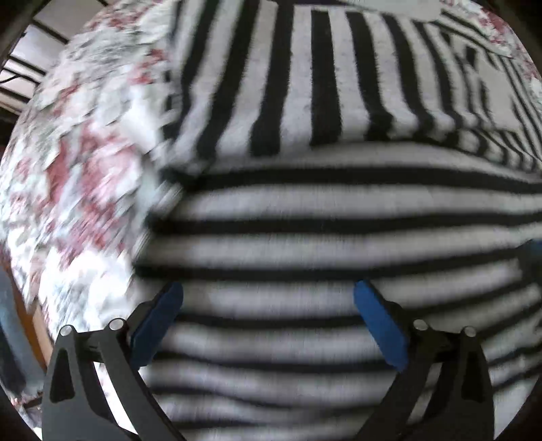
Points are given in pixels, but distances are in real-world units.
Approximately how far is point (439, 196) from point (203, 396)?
0.18 metres

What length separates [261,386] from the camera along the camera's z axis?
0.284ft

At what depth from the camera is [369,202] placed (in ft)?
0.30

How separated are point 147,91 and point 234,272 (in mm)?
128

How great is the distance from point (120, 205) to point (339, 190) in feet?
0.44

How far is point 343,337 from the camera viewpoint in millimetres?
85

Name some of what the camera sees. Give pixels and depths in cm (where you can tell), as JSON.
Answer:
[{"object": "floral cloth", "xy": [78, 176]}, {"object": "black-and-white striped garment", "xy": [322, 217], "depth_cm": 9.5}, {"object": "tiled floor", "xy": [24, 64]}]

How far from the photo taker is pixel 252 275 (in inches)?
3.87

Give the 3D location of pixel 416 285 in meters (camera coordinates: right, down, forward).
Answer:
(0.075, 0.031, 0.081)

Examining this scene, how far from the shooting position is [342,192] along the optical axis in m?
0.09

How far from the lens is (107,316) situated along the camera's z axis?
4.50 inches

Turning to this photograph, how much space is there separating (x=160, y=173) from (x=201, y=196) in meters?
0.03

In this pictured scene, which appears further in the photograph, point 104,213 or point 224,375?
point 104,213

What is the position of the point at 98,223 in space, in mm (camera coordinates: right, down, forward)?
(-130, 0, 120)

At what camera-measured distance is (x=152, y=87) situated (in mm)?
101

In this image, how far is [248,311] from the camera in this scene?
0.10m
